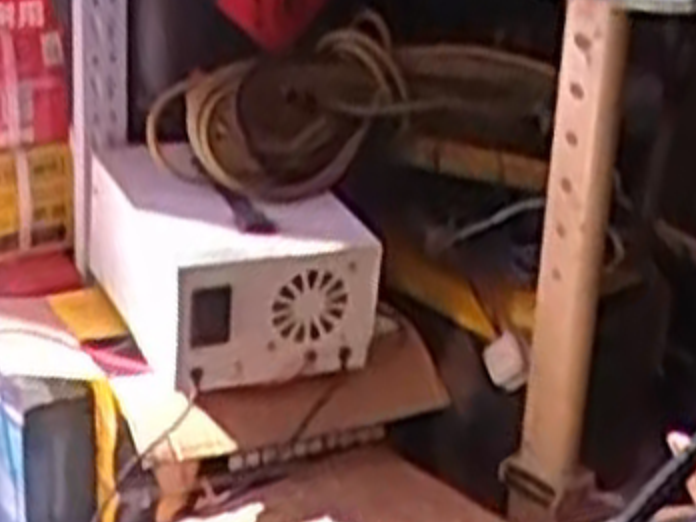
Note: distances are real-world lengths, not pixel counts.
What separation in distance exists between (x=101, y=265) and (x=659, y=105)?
60.5 centimetres

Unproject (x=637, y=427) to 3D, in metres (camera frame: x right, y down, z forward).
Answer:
(0.289, 0.167, 1.573)

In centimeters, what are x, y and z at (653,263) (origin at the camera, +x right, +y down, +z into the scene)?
(30.3, 0.2, 156.8)

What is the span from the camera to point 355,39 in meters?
1.526

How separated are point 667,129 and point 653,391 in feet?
0.921

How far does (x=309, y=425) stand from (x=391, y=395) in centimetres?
9.6

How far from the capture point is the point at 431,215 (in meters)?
1.488

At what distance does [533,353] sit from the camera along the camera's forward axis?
1378 millimetres

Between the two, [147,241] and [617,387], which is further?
[617,387]

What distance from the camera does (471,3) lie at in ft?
5.403

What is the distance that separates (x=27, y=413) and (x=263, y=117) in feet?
1.167

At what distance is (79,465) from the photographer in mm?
1429

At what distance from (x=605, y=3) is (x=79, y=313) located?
576 millimetres

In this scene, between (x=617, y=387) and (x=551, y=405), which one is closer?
(x=551, y=405)

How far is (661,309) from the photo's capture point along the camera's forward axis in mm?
1571

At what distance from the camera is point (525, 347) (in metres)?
1.428

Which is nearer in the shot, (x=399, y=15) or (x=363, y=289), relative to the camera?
(x=363, y=289)

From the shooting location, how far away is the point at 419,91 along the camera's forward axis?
1494 millimetres

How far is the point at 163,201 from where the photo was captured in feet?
4.632

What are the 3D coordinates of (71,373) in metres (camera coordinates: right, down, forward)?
(-0.255, 0.103, 1.409)

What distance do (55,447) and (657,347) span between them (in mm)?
603
